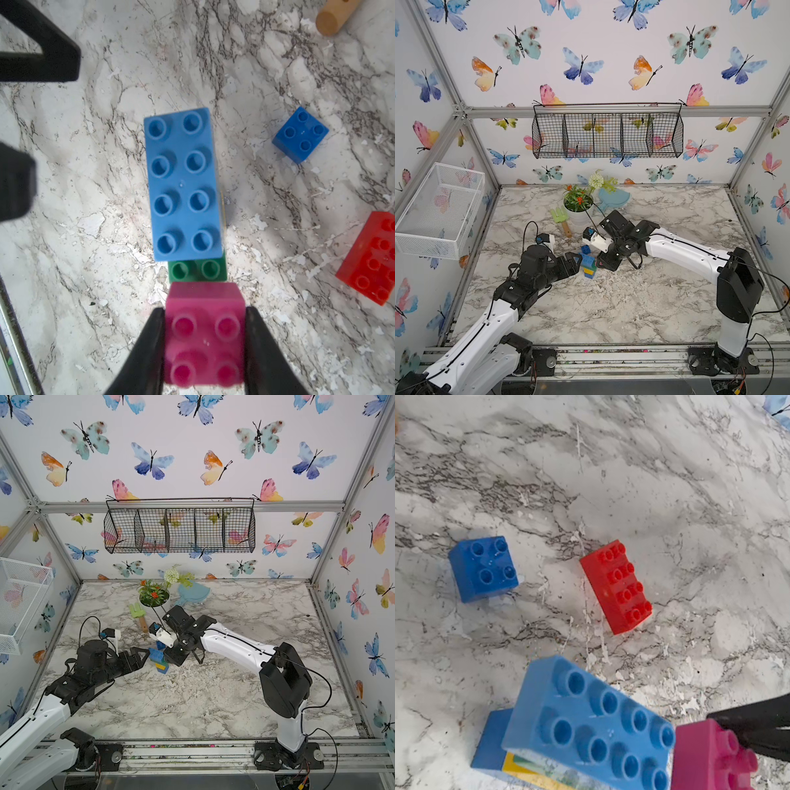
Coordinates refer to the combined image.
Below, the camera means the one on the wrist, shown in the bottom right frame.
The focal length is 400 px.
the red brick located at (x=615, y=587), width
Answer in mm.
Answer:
The red brick located at (x=615, y=587): about 37 mm.
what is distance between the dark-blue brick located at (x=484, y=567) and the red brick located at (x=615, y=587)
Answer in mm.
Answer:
111 mm
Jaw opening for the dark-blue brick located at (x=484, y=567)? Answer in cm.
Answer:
Something like 3.7 cm.
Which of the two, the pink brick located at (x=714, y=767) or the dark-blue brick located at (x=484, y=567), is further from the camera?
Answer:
That would be the dark-blue brick.
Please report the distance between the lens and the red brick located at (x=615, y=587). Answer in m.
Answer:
Somewhere near 0.308 m.
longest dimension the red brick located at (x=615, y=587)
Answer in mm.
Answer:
Best guess, 64 mm.
